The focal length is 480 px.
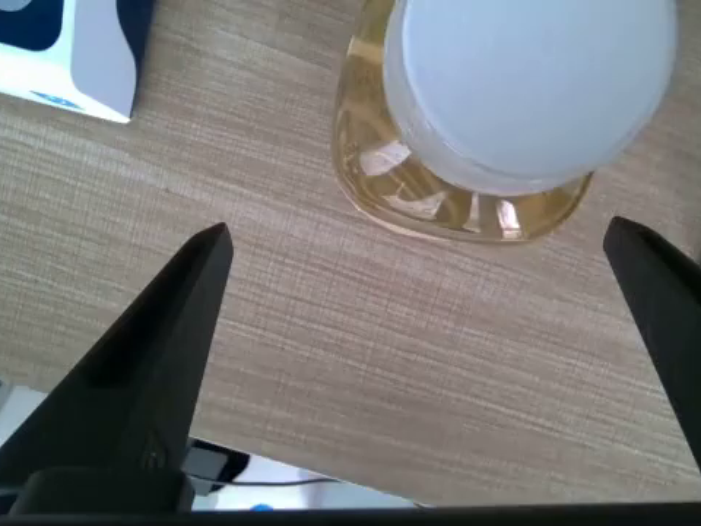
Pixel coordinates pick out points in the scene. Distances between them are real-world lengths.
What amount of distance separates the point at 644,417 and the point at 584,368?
45mm

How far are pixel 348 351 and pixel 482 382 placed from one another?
0.07m

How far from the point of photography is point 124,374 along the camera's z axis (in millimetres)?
79

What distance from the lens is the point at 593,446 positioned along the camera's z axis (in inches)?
10.26

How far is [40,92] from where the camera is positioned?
21.9 centimetres

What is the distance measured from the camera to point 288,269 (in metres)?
0.26

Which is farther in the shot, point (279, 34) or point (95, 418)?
point (279, 34)

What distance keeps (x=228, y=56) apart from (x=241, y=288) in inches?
4.71

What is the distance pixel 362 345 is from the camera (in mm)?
259

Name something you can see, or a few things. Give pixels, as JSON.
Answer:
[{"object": "white cap", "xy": [532, 73]}]

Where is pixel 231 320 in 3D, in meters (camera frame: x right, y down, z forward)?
(-0.063, 0.031, 0.260)

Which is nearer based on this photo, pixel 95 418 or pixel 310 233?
pixel 95 418

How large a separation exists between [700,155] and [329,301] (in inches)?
8.33

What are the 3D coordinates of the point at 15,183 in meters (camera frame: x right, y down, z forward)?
(-0.174, -0.041, 0.257)

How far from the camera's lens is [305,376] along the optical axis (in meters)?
0.26

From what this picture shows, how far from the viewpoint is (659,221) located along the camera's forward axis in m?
0.24

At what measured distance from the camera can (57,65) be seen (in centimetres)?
19.1

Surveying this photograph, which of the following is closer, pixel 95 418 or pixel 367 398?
pixel 95 418
